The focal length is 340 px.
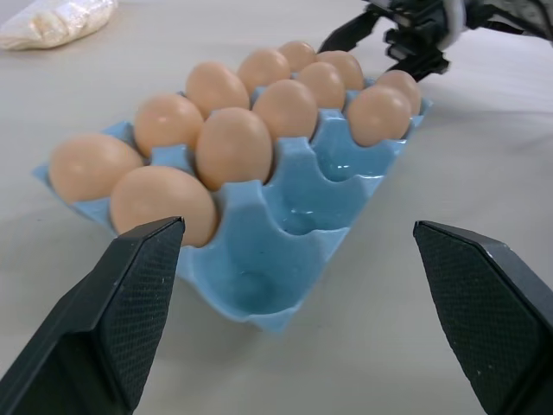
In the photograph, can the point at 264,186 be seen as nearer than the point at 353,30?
Yes

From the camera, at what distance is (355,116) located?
200mm

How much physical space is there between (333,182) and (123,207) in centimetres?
9.7

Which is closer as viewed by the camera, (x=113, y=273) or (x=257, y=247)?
(x=113, y=273)

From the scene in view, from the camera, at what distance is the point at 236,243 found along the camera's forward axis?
5.83 inches

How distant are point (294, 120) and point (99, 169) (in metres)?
0.096

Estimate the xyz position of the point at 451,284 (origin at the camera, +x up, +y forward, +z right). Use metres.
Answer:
(-0.018, 0.082, 0.042)

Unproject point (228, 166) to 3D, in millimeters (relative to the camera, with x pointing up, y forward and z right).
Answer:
(19, 157, -22)

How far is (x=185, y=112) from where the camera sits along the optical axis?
0.172 m

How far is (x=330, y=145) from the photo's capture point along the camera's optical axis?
0.644 feet

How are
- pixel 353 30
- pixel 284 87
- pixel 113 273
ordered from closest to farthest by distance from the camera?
1. pixel 113 273
2. pixel 284 87
3. pixel 353 30

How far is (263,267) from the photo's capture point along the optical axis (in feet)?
0.498

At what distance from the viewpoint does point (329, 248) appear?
13.8 centimetres

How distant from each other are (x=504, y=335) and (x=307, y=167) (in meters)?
0.122

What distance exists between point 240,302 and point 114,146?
0.090 meters

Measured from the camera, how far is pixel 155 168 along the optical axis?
0.449 ft

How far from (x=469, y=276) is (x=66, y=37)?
0.426 m

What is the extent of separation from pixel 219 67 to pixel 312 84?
0.055 meters

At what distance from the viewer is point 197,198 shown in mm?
138

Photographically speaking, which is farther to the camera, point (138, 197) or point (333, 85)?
point (333, 85)

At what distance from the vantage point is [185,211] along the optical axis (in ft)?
0.441

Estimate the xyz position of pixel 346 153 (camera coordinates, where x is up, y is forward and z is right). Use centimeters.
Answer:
(3.3, 20.1, 4.1)

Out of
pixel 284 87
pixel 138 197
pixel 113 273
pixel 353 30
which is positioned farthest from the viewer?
pixel 353 30
